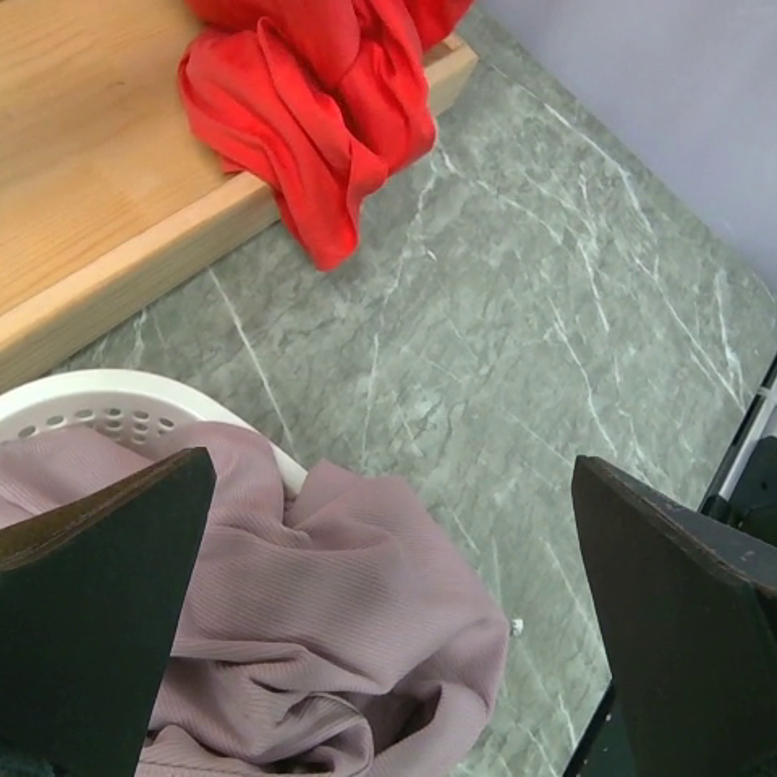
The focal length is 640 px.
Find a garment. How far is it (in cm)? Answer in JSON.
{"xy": [308, 93], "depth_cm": 34.6}
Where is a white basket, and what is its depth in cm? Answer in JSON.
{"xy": [131, 405], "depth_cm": 28.4}
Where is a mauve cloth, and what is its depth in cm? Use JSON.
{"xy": [340, 648], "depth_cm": 21.3}
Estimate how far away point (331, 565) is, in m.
0.220
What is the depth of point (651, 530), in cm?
9.9
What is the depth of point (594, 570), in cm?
13.1
